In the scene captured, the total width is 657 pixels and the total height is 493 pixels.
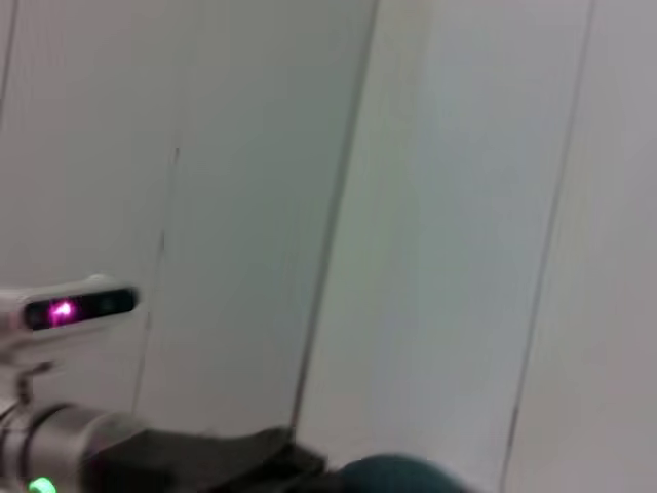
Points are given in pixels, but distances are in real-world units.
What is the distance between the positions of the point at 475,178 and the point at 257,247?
2.028 feet

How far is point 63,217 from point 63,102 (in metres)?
0.211

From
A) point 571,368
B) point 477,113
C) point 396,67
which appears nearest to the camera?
point 571,368

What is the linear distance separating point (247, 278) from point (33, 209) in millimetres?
417

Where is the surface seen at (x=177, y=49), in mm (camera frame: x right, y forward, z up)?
(-301, 1193, 381)

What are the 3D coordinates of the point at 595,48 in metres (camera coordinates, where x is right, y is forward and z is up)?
(0.239, 0.575, 0.184)

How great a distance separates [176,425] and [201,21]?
0.799m

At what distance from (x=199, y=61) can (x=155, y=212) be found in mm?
304

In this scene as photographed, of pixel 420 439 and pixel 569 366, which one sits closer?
pixel 569 366

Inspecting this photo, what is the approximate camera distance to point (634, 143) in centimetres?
51.6

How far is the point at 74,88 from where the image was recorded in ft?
3.790

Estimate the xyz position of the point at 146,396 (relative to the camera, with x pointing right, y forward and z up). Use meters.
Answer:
(-0.375, 1.242, -0.293)

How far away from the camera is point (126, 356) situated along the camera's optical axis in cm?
122.7

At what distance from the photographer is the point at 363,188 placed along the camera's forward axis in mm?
1127

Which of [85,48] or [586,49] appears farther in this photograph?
[85,48]

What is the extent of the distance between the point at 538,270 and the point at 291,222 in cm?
72.8

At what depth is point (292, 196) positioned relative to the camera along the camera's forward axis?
4.174 ft

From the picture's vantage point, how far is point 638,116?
1.691ft

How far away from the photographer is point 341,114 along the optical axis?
1277mm

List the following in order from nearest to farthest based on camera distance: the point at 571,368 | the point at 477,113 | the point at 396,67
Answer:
the point at 571,368 < the point at 477,113 < the point at 396,67

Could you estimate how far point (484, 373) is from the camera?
0.681m

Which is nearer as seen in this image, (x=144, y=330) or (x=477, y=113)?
(x=477, y=113)

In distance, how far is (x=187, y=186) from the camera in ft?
4.006
